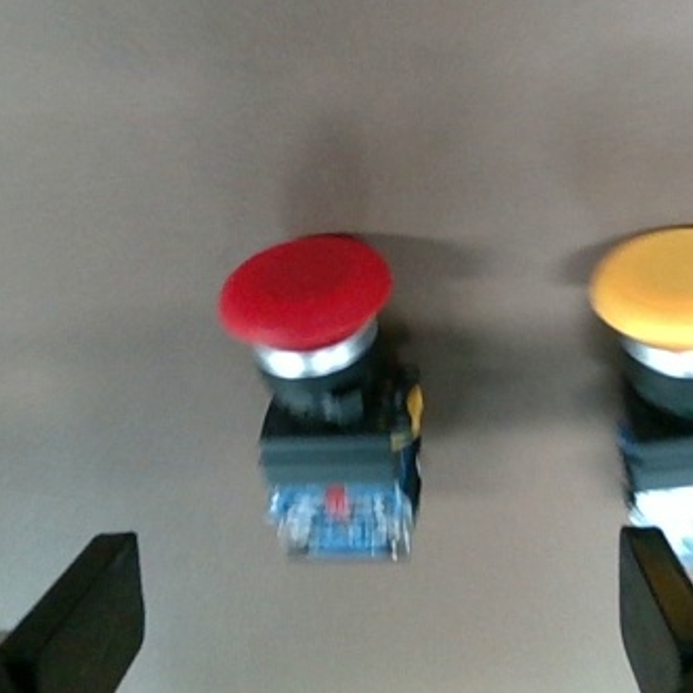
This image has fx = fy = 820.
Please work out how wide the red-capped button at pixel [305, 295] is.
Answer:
roughly 3.7 cm
